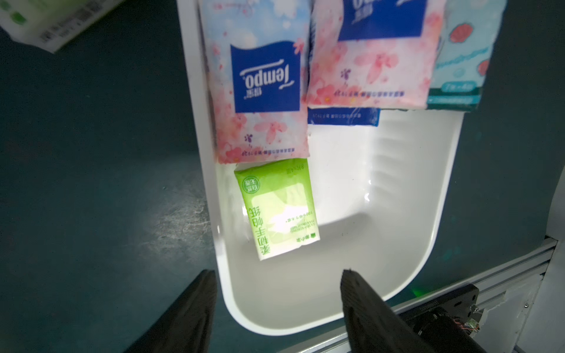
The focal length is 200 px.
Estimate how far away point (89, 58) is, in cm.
12.0
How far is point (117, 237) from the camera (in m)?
0.151
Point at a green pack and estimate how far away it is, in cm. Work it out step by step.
Pixel: (277, 207)
Edges: (247, 215), (312, 197)
Apparent size = sqrt((312 - 247)^2 + (215 - 197)^2) = 67 px
Actual size: about 4.8 cm
Depth = focal length * actual size / apparent size = 200 * 4.8 / 67 = 14.3 cm
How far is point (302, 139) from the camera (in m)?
0.104
